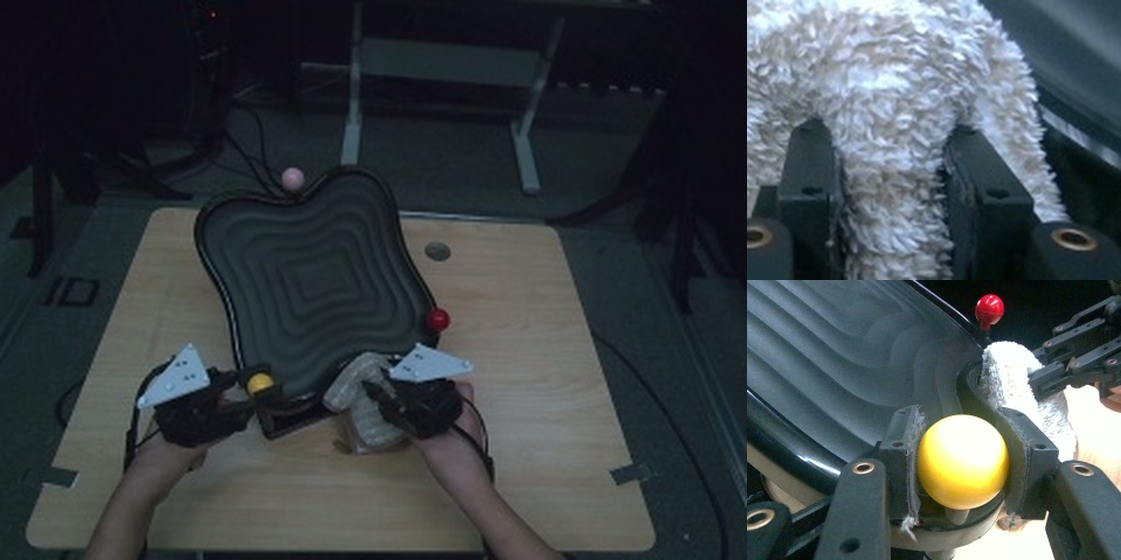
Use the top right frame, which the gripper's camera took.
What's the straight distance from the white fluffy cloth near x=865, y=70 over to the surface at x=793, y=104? About 17 millimetres.
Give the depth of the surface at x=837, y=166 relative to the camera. About 88 millimetres.
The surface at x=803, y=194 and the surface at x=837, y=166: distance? About 15 millimetres.
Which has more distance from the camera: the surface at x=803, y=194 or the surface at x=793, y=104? The surface at x=793, y=104.
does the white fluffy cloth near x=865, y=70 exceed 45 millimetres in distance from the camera Yes.
